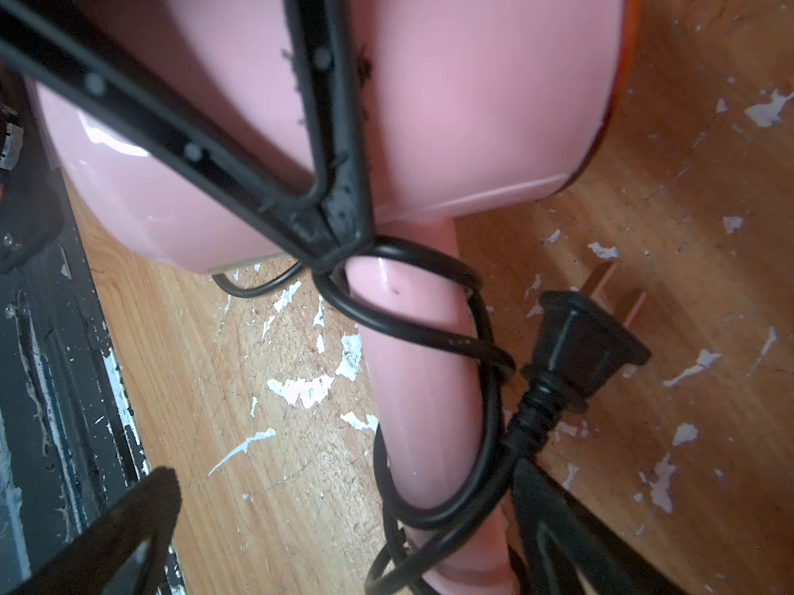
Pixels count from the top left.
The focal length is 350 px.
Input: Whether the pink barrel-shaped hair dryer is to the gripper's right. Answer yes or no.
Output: yes
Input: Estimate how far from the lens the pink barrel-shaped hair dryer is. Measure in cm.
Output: 6.1 cm
